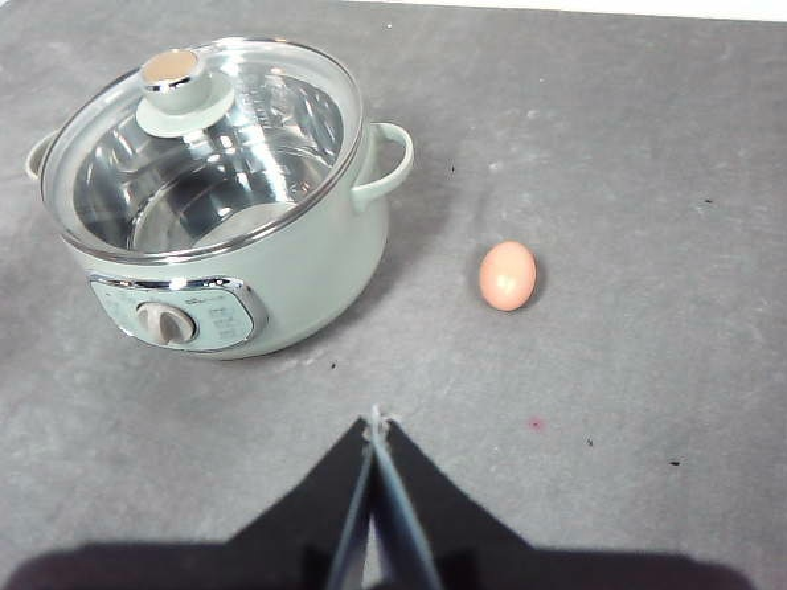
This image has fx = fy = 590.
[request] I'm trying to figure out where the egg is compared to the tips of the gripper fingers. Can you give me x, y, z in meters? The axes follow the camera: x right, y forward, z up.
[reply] (0.096, 0.315, 0.056)
